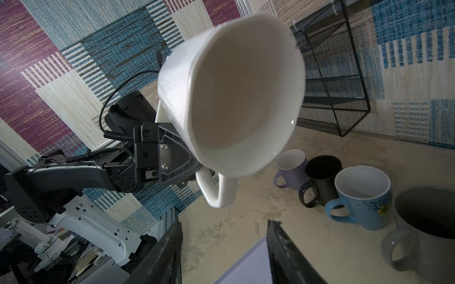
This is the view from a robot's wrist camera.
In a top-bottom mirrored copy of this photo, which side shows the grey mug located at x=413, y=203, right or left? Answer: Right
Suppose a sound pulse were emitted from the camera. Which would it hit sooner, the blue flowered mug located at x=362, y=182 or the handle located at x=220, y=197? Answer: The handle
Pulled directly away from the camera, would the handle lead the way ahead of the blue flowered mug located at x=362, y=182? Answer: No
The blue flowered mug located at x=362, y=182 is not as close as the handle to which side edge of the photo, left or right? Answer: Left
